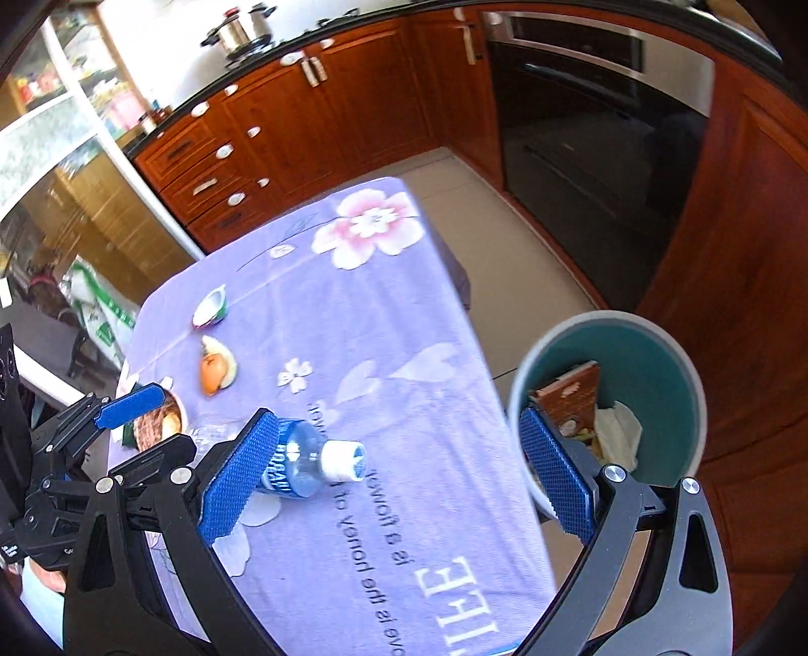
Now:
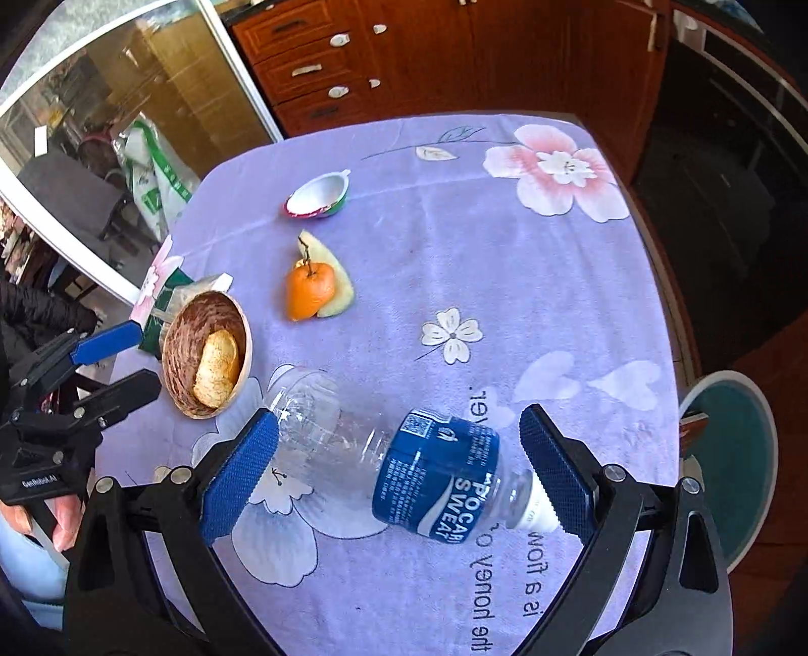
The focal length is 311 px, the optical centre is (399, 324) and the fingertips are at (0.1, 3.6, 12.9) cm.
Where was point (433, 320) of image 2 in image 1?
[283, 369]
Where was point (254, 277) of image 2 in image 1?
[185, 375]
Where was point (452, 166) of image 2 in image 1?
[292, 256]
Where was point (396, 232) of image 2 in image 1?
[259, 319]
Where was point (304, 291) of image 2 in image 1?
[209, 374]
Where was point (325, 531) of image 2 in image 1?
[249, 523]
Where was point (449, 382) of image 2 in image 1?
[296, 405]
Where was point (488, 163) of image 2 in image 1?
[315, 244]
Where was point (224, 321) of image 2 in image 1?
[170, 407]
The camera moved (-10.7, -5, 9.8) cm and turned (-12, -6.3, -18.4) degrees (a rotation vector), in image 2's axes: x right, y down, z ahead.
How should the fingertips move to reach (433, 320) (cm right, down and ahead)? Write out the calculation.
Match in image 1: (283, 369)
Lens distortion: too large to triangulate
Depth: about 21.4 cm
Right of the camera = (x - centre x) * depth / focal length = (433 - 399) * 21.4 / 311 = 2.3 cm
Down from the camera = (y - centre y) * depth / focal length = (320 - 324) * 21.4 / 311 = -0.3 cm
From the fingertips = (right, down, depth) - fingertips = (2.3, -0.3, 21.4) - (0.1, 3.6, 12.9) = (2.2, -3.9, 8.5) cm
Between the fingers? no
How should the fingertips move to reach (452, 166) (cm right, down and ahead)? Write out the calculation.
Match in image 1: (292, 256)
Lens distortion: too large to triangulate
Depth: about 28.2 cm
Right of the camera: about 5.3 cm
Down from the camera: about -15.9 cm
From the fingertips = (right, down, depth) - fingertips = (5.3, -15.9, 28.2) - (0.1, 3.6, 12.9) = (5.2, -19.5, 15.3) cm
Between the fingers? no
